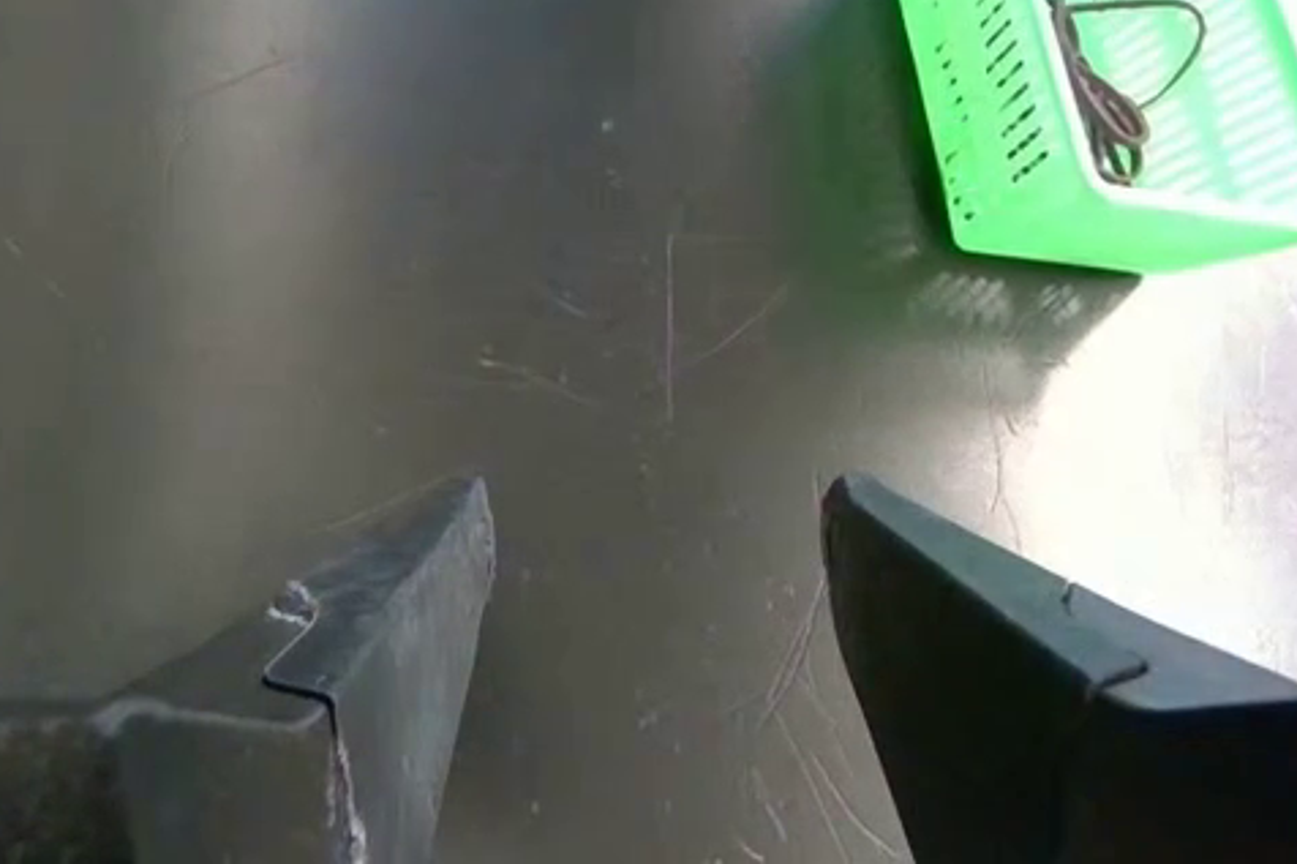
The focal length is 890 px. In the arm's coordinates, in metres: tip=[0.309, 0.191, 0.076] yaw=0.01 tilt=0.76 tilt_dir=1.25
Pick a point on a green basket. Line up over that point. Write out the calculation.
Green basket: pixel (1186, 213)
Going straight down, the gripper lands at: (519, 602)
Offset right in the picture ≈ 0.160 m
Offset up in the picture ≈ 0.096 m
Picture right, in the arm's axes = (cos(yaw), sin(yaw)) = (cos(0.01), sin(0.01)) = (1.000, 0.010)
Picture up, in the arm's axes = (-sin(yaw), cos(yaw)) = (-0.010, 1.000)
Move = offset right * picture right + offset up * picture up = 0.160 * (1.000, 0.010) + 0.096 * (-0.010, 1.000) = (0.159, 0.098) m
Target = tip + move = (0.309, 0.191) + (0.159, 0.098) = (0.468, 0.289) m
Length of the move = sqrt(0.159^2 + 0.098^2) = 0.187 m
Lined up before the move (within 0.02 m)? 0.187 >= 0.02, so no
